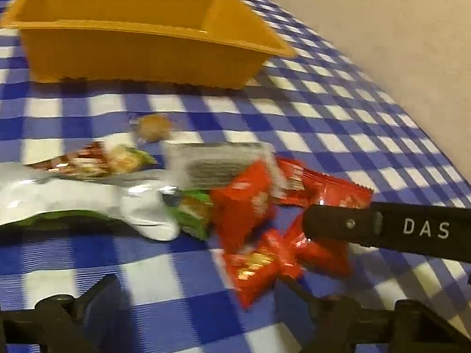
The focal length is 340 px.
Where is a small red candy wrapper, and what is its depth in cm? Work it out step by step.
Pixel: (243, 204)
Edges: (216, 226), (270, 190)
Apparent size = sqrt((270 - 216)**2 + (226 - 190)**2) = 65 px
Physical size ~ 4.1 cm
Depth = focal length * physical size / apparent size = 340 * 4.1 / 65 = 21.4 cm
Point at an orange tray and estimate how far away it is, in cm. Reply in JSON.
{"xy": [84, 25], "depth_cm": 23.7}
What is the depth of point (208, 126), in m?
0.296
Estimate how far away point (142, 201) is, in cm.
19.7
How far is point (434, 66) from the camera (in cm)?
41.9
